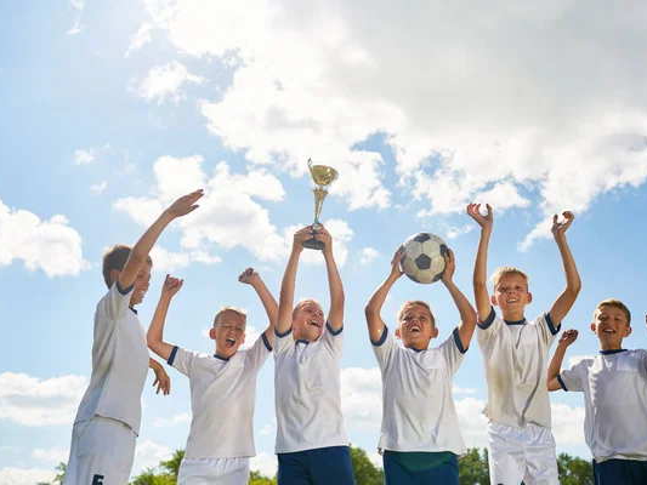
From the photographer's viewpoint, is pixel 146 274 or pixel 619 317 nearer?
pixel 146 274

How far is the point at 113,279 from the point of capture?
6013mm

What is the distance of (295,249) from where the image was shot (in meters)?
6.70

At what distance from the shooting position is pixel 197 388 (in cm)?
713

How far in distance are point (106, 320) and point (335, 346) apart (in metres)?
2.32

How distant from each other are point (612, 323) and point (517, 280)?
5.20 feet

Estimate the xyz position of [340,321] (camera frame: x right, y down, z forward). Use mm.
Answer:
(178, 832, 6720)

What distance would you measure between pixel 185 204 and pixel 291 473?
8.85 ft

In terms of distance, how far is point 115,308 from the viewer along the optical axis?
5481 millimetres

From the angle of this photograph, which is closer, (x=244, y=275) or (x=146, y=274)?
(x=146, y=274)

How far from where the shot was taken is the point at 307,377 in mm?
6458

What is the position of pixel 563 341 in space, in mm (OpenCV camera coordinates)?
(2932, 1208, 7782)

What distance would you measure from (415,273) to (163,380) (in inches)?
121

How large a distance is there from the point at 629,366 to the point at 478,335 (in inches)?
79.6

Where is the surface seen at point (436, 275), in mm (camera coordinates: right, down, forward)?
(1175, 348, 6667)

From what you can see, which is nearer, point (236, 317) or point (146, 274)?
point (146, 274)

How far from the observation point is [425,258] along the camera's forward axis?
6.67 m

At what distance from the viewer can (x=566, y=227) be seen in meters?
6.92

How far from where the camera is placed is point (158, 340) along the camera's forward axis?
7.48m

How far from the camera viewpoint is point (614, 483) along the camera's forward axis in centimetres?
690

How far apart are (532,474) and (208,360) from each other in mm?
3609
